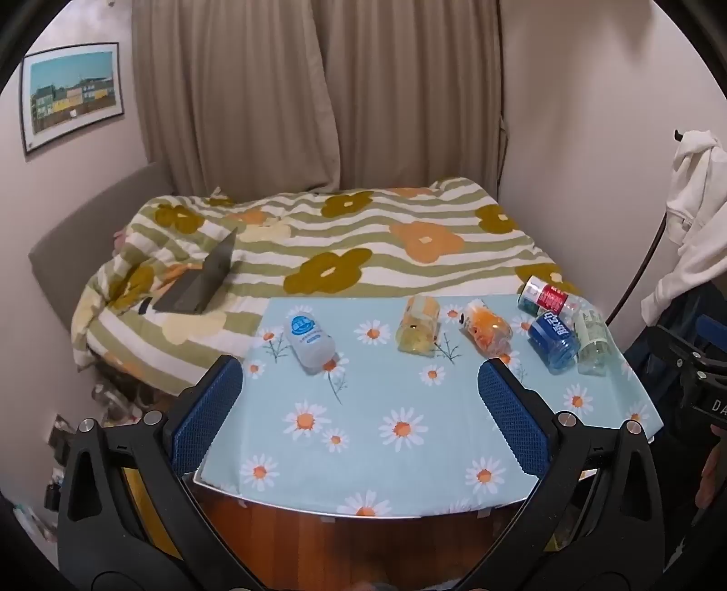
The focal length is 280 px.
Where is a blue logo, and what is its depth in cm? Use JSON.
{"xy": [303, 326], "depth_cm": 41.9}
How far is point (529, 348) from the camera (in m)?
0.417
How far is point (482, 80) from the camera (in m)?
1.196
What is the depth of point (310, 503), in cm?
25.1
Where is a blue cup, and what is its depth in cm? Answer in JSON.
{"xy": [554, 338], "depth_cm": 36.5}
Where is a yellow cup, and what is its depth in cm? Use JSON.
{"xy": [418, 325], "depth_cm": 41.3}
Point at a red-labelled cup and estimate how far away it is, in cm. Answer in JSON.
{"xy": [547, 295], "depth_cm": 44.3}
